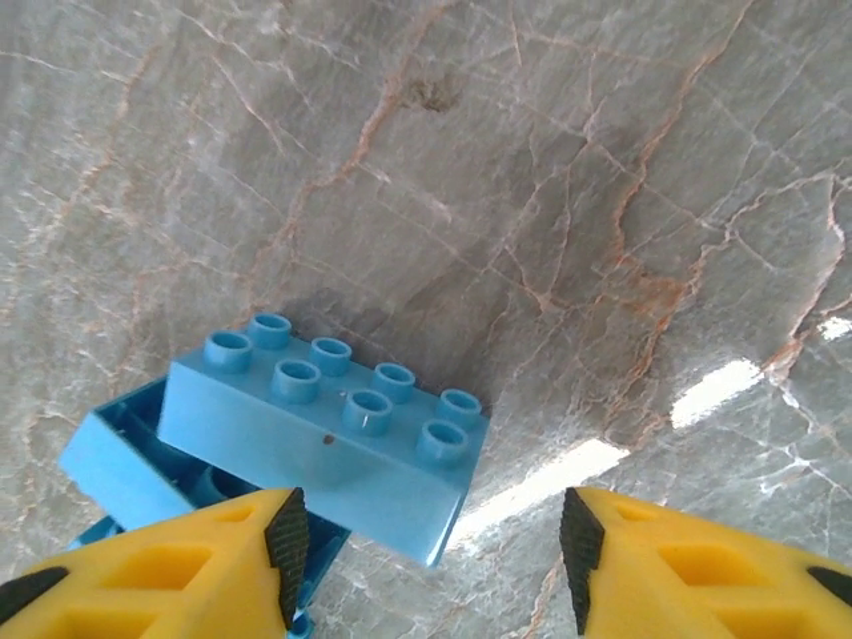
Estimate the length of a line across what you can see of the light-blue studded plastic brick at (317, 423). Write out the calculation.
Real span ~ 6.1 cm
Opposite edges: (174, 363), (468, 487)
Apparent span = sqrt((468 - 174)**2 + (487 - 363)**2) = 319 px
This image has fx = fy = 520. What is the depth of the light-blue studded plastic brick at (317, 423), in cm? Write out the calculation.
Distance = focal length * real span / apparent span = 520 * 6.1 / 319 = 9.9 cm
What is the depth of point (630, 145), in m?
0.10
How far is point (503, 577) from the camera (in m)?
0.13
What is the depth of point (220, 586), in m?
0.06
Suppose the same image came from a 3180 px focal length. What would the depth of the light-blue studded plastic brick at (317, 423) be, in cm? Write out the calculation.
Distance = focal length * real span / apparent span = 3180 * 6.1 / 319 = 60.8 cm
